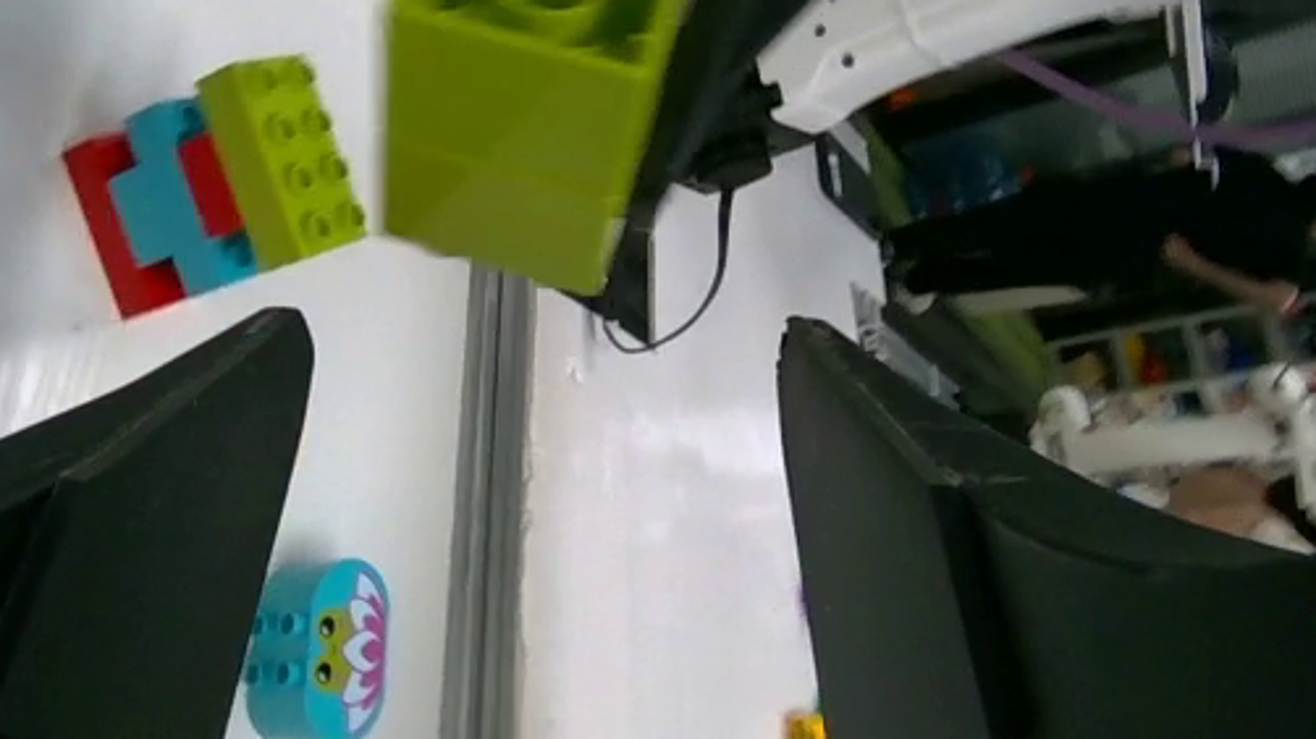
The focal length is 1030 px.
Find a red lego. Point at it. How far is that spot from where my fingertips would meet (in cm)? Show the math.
Where the fingertips would meet: at (529, 339), depth ≈ 14.9 cm
Red lego: at (200, 163), depth ≈ 32.6 cm
Ahead = object depth - fingertip depth = 32.6 - 14.9 = 17.7 cm
Right of the fingertips ≈ -11.2 cm
Down from the fingertips ≈ -3.6 cm
Total distance = sqrt(ahead^2 + right^2 + down^2) = sqrt(17.7^2 + (-11.2)^2 + (-3.6)^2) = 21.3 cm
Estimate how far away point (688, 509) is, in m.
0.64
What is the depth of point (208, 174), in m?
0.33
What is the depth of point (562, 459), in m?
0.55
